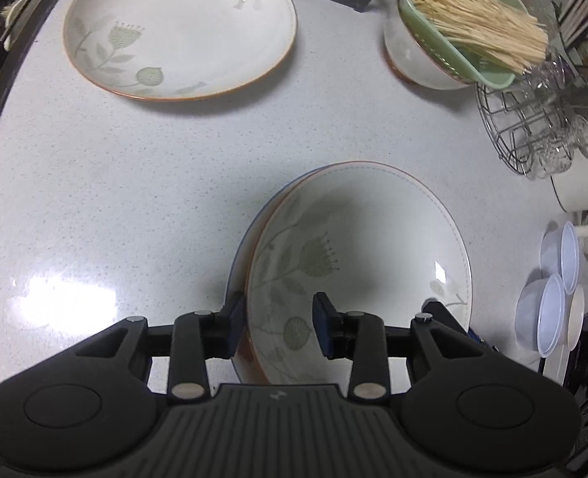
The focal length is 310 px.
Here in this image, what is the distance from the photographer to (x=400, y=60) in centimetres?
24.9

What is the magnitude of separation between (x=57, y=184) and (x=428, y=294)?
0.285 metres

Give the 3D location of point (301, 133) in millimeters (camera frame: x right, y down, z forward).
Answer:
(6, -84, 235)

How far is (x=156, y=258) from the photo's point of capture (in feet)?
0.621

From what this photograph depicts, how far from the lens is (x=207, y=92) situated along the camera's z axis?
18.1 centimetres

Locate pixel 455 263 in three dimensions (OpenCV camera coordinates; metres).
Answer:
(0.126, 0.020, 0.217)

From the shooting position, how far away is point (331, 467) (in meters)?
0.041

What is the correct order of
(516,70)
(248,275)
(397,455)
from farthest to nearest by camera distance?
(516,70) > (248,275) > (397,455)

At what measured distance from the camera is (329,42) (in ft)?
0.840

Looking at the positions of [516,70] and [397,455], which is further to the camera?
[516,70]

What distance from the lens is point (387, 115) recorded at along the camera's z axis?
27.1 centimetres

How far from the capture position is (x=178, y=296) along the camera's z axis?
0.632 feet

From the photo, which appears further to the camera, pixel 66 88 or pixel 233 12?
pixel 233 12

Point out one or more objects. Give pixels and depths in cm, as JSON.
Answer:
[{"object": "white bowl", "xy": [416, 60], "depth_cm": 22.9}, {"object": "top plate", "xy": [363, 266], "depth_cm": 22.2}, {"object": "white counter", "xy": [136, 183], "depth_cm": 18.7}]

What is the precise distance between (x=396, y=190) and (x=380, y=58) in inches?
6.71

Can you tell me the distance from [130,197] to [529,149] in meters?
0.527

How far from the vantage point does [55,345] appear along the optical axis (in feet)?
0.510

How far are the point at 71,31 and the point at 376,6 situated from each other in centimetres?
33.2
